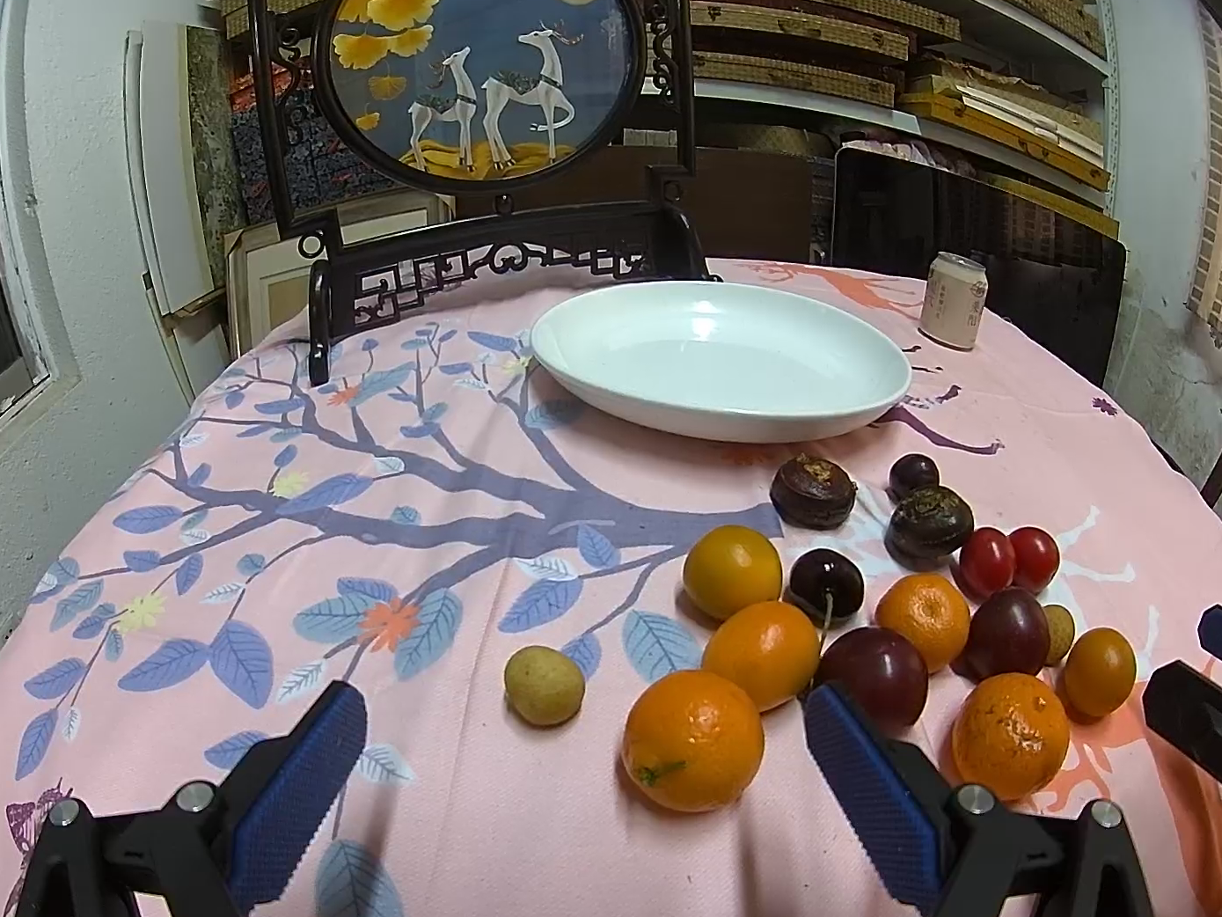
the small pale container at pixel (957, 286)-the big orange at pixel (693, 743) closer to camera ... big orange
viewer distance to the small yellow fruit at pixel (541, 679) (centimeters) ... 16.3
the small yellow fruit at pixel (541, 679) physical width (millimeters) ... 25
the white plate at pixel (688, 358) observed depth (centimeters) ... 36.7
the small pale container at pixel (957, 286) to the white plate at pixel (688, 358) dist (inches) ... 12.0
